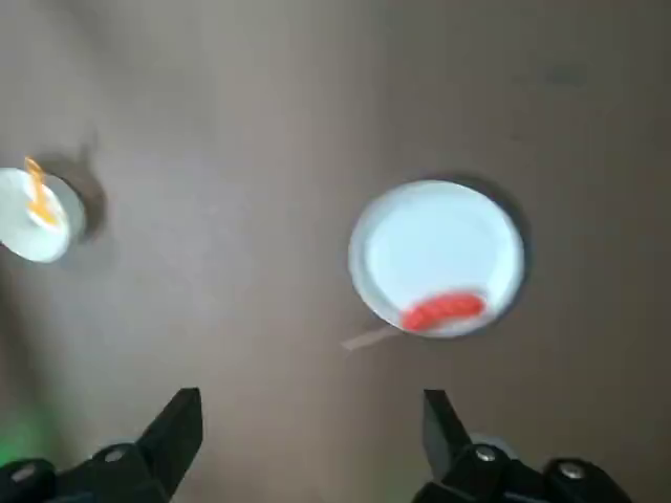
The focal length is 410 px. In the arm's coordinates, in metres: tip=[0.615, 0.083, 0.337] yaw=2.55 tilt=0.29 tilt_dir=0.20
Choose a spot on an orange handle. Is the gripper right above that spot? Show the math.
Orange handle: pixel (455, 306)
Spot straight below the gripper: (388, 212)
Offset right in the image ≈ 0.081 m
Offset up in the image ≈ -0.104 m
Image right, in the arm's axes = (cos(yaw), sin(yaw)) = (cos(2.55), sin(2.55)) = (-0.830, 0.558)
Image up, in the arm's axes = (-sin(yaw), cos(yaw)) = (-0.558, -0.830)
Move = offset right × image right + offset up × image up = 0.081 × (-0.830, 0.558) + (-0.104) × (-0.558, -0.830) = (-0.009, 0.132) m
Target = tip + move = (0.615, 0.083) + (-0.009, 0.132) = (0.606, 0.215) m
Distance to move = √((-0.009)² + 0.132²) = 0.132 m
Lined up (within 0.02 m)? 0.132 ≥ 0.02, so no
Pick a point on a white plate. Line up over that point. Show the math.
White plate: pixel (434, 238)
Spot straight below the gripper: (388, 212)
Offset right in the image ≈ 0.053 m
Offset up in the image ≈ -0.028 m
Image right, in the arm's axes = (cos(yaw), sin(yaw)) = (cos(2.55), sin(2.55)) = (-0.830, 0.558)
Image up, in the arm's axes = (-sin(yaw), cos(yaw)) = (-0.558, -0.830)
Move = offset right × image right + offset up × image up = 0.053 × (-0.830, 0.558) + (-0.028) × (-0.558, -0.830) = (-0.028, 0.053) m
Target = tip + move = (0.615, 0.083) + (-0.028, 0.053) = (0.587, 0.136) m
Distance to move = √((-0.028)² + 0.053²) = 0.060 m
Lined up to begin with (within 0.02 m)? 0.060 ≥ 0.02, so no
